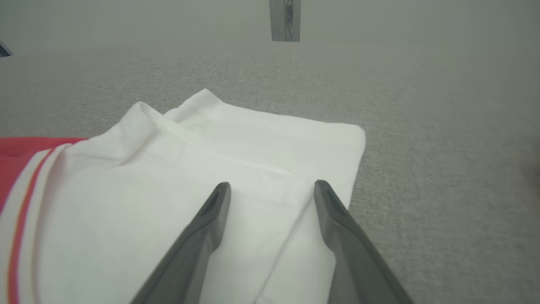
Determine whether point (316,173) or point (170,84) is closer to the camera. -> point (316,173)
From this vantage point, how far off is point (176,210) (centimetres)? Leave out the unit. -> 10.3
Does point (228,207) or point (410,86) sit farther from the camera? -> point (410,86)
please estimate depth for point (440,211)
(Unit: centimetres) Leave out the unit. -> 9.6
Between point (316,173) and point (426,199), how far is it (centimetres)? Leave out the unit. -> 5.4
